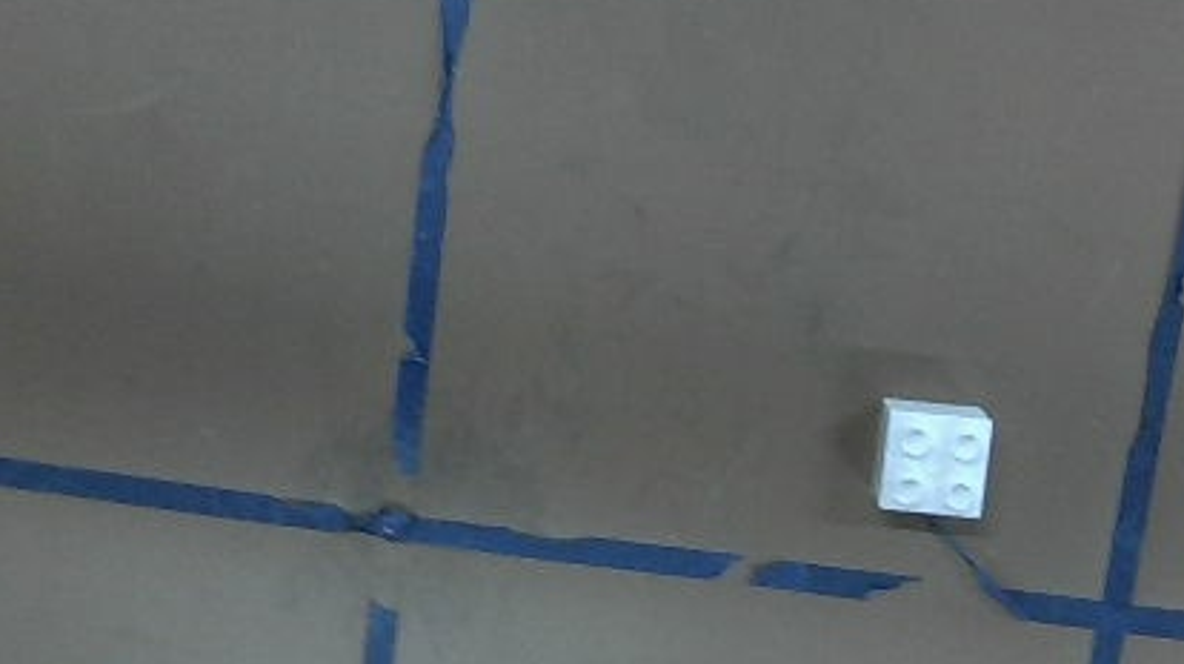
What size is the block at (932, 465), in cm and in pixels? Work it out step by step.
Real size ≈ 3.5 cm
Edge pixels: (928, 515), (939, 404)
Size in the image = sqrt((939 - 928)^2 + (515 - 404)^2) = 112 px
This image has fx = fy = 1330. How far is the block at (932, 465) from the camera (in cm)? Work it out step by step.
Distance = focal length * real size / size in the image = 1330 * 3.5 / 112 = 41.6 cm
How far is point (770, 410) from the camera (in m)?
0.43
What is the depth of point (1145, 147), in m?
0.42
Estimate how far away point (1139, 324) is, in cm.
42.5
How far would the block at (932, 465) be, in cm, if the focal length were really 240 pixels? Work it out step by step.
Distance = focal length * real size / size in the image = 240 * 3.5 / 112 = 7.5 cm
